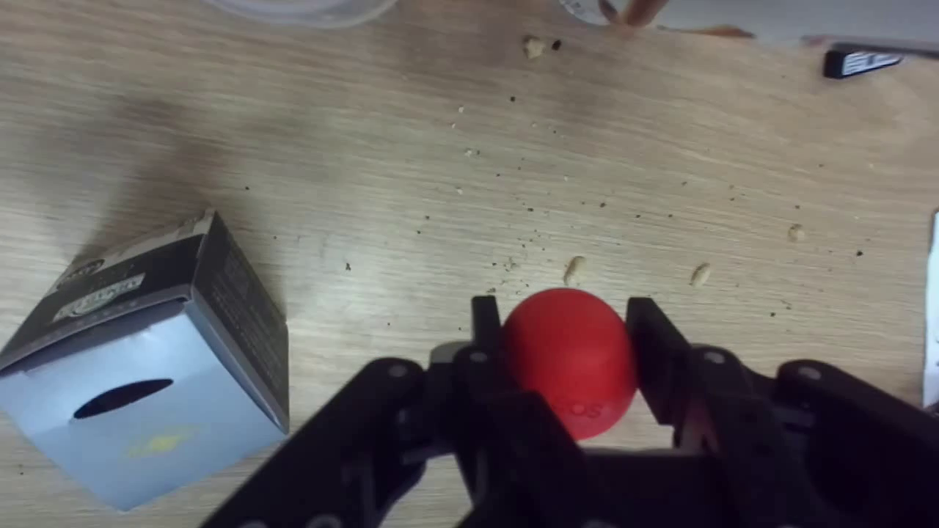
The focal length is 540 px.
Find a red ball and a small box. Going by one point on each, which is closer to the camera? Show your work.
Red ball: pixel (568, 349), depth ≈ 14.2 cm
Small box: pixel (144, 353), depth ≈ 16.6 cm
Comparison: 14.2 < 16.6
Closer to the camera: red ball
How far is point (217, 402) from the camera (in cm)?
18.1
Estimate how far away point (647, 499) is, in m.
0.08
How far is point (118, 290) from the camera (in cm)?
18.5
